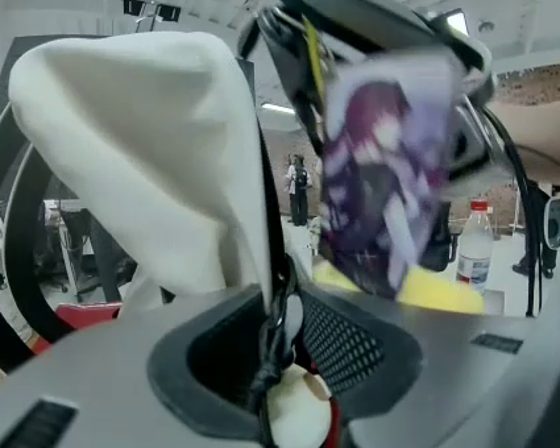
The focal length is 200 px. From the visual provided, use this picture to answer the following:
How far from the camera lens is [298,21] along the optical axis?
0.185ft

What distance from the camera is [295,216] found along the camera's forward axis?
17.234ft

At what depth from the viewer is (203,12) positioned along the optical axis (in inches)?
56.21

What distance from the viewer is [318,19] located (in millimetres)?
53

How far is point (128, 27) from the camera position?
4.373 feet

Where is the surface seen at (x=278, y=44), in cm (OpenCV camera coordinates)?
(-0.1, -7.9, 6.6)

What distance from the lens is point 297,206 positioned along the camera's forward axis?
16.980 feet

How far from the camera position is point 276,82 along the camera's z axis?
3.410 m

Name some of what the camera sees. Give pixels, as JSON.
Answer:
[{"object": "purple picture charm", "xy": [386, 177]}, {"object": "yellow plush", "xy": [439, 290]}, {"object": "black pull cord", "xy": [274, 330]}, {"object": "white plush ball", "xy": [301, 422]}]

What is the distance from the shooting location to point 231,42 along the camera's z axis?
1.895 metres

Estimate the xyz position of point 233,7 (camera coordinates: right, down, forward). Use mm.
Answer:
(-555, -2436, 1415)
